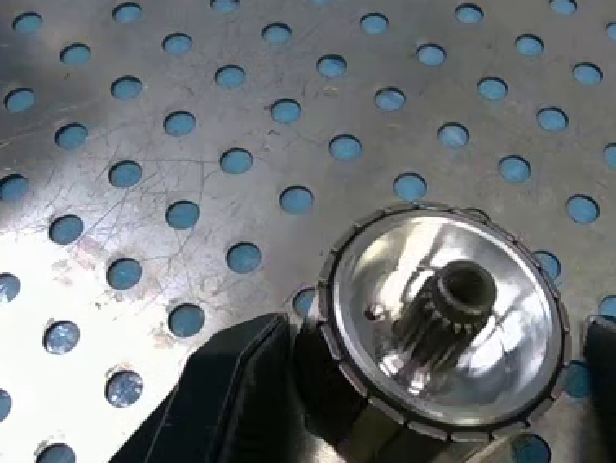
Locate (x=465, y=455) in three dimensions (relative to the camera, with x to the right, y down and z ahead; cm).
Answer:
(2.1, 3.0, 8.3)

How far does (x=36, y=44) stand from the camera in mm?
140

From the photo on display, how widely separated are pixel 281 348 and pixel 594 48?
0.10 meters

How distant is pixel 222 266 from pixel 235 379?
0.04 m

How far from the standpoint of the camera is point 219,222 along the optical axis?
11.8cm

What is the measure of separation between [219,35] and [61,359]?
74mm

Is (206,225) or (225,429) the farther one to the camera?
(206,225)

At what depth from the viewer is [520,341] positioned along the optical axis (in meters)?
0.09

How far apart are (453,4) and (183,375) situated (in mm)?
105

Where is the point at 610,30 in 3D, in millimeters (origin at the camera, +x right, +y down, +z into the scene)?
(67, -45, 141)

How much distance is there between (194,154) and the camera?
0.13m

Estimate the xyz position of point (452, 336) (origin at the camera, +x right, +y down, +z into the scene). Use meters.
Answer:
(0.019, 0.014, 0.082)

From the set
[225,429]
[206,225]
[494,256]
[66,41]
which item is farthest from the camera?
[66,41]

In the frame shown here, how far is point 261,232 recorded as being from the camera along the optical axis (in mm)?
117

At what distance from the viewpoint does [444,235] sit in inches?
3.73

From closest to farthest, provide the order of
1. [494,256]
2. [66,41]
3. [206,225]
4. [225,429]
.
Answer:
[225,429]
[494,256]
[206,225]
[66,41]

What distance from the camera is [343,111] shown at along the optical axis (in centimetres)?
13.0

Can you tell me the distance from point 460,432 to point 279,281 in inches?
1.75

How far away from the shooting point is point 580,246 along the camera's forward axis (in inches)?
4.50

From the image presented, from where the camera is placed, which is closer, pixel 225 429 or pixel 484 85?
pixel 225 429

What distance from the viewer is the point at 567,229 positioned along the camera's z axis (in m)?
0.12

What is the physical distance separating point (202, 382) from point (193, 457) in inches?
0.53

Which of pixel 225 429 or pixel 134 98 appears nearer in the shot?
pixel 225 429
